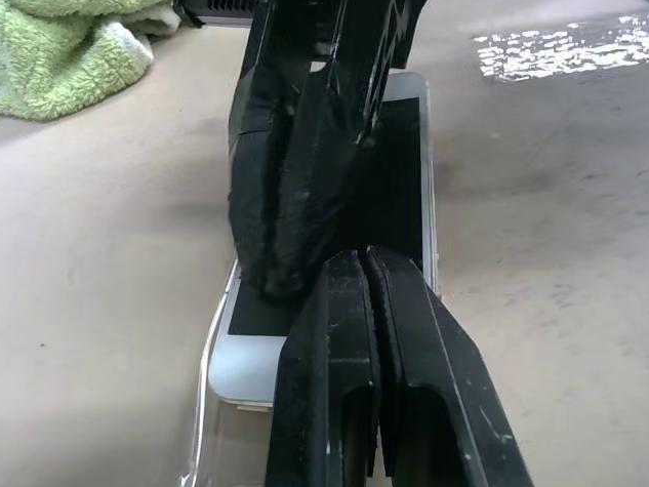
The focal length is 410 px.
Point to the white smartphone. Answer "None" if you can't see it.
column 405, row 181
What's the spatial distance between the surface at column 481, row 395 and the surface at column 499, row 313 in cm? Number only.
5.2
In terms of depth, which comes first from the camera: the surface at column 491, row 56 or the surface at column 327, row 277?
surface at column 327, row 277
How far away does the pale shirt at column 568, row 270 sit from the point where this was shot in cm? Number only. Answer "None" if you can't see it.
None
